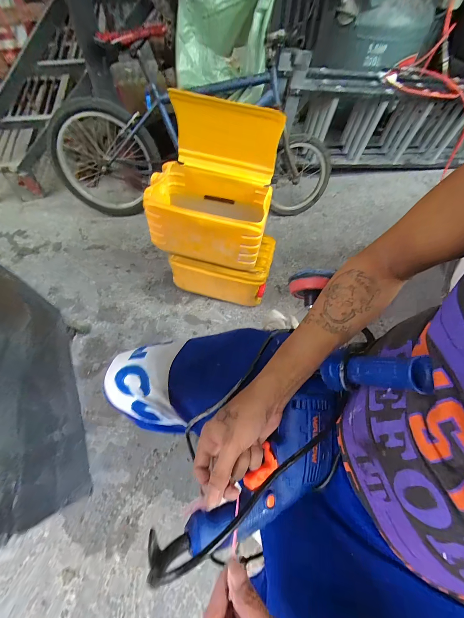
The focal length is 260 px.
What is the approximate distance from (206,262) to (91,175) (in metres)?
0.959

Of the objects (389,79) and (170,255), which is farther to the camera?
(389,79)

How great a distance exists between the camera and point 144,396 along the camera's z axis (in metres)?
0.424

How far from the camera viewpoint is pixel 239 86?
3.550ft

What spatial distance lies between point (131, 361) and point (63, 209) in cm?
141.5

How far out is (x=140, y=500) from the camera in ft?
2.619

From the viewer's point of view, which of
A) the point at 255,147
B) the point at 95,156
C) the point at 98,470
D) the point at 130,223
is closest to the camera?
the point at 98,470

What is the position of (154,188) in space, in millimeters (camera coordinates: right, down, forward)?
(-239, -373, 810)

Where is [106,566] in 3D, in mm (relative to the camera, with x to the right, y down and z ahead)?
(-343, 706, 719)

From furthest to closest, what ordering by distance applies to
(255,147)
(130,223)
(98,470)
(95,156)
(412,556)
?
1. (130,223)
2. (95,156)
3. (255,147)
4. (98,470)
5. (412,556)

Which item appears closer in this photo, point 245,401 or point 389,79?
point 245,401

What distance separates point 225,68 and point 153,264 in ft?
2.887

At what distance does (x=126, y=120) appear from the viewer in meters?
1.107

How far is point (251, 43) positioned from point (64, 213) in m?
1.201

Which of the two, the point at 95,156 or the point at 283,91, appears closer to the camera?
the point at 95,156

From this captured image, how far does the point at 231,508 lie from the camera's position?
0.286 meters

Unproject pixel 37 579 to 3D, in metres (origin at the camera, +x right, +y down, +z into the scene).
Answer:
(-0.515, 0.720, 0.698)

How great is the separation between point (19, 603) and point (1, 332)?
0.924m

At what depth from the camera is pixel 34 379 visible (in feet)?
0.801

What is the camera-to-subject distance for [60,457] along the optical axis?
0.244 m

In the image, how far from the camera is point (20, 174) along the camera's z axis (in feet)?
4.794

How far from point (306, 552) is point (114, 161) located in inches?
60.27

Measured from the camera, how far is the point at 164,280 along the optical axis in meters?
1.222
